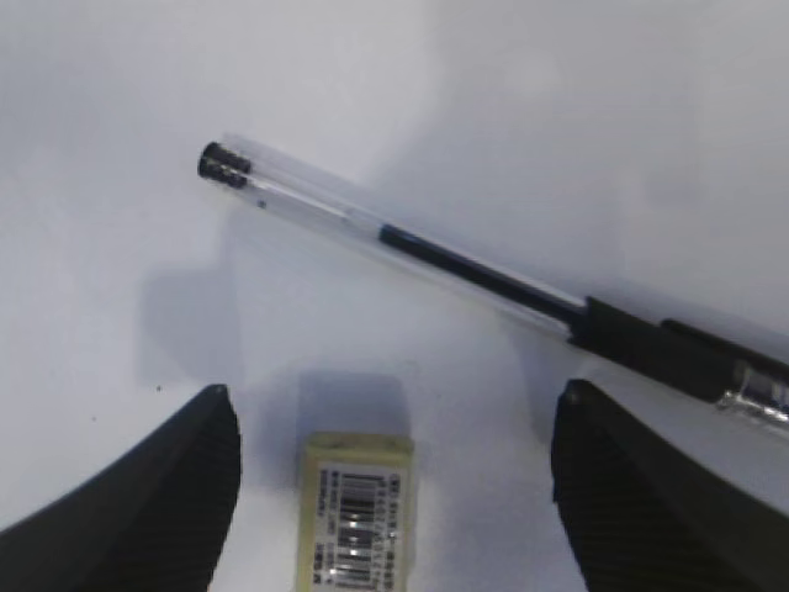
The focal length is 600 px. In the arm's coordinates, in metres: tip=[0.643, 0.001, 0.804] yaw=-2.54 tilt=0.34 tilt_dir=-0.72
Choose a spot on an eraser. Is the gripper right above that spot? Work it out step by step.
Eraser: pixel (355, 511)
Going straight down, the gripper lands at: (393, 387)
Error right in the picture ≈ -0.006 m
Error up in the picture ≈ -0.021 m
Picture right, in the arm's axes = (cos(yaw), sin(yaw)) = (cos(-2.54), sin(-2.54)) = (-0.824, -0.566)
Picture up, in the arm's axes = (-sin(yaw), cos(yaw)) = (0.566, -0.824)
Move = error right × picture right + error up × picture up = -0.006 × (-0.824, -0.566) + (-0.021) × (0.566, -0.824) = (-0.007, 0.021) m
New position = tip + move = (0.643, 0.001) + (-0.007, 0.021) = (0.636, 0.022) m
Length of the move = √((-0.007)² + 0.021²) = 0.022 m
Lined up (within 0.02 m)? 0.022 ≥ 0.02, so no
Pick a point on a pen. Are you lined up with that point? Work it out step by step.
Pen: pixel (493, 278)
Going straight down, the gripper lands at: (393, 387)
Error right in the picture ≈ 0.021 m
Error up in the picture ≈ 0.023 m
Picture right, in the arm's axes = (cos(yaw), sin(yaw)) = (cos(-2.54), sin(-2.54)) = (-0.824, -0.566)
Picture up, in the arm's axes = (-sin(yaw), cos(yaw)) = (0.566, -0.824)
Move = error right × picture right + error up × picture up = 0.021 × (-0.824, -0.566) + 0.023 × (0.566, -0.824) = (-0.004, -0.031) m
New position = tip + move = (0.643, 0.001) + (-0.004, -0.031) = (0.639, -0.030) m
Length of the move = √((-0.004)² + (-0.031)²) = 0.031 m
Lined up (within 0.02 m)? 0.031 ≥ 0.02, so no
